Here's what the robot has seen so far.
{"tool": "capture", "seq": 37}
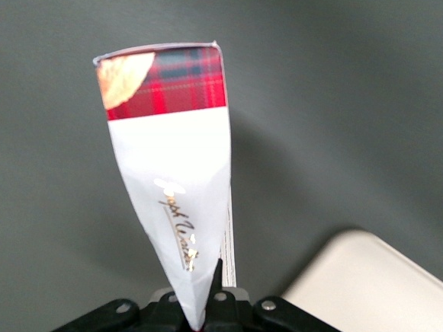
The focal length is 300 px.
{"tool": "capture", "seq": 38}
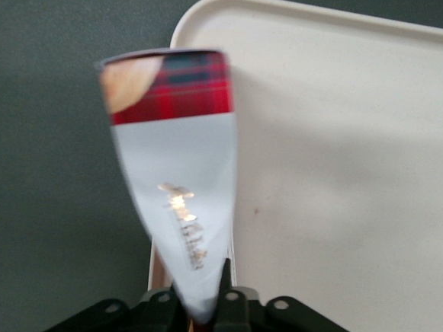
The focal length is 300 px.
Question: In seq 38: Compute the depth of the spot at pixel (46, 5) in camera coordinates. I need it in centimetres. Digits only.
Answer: 17.5

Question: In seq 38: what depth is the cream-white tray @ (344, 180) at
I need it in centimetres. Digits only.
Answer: 19.7

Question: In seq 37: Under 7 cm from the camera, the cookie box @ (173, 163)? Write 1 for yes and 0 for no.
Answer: 0

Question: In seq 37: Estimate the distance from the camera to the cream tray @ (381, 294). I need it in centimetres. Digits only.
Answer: 31.2

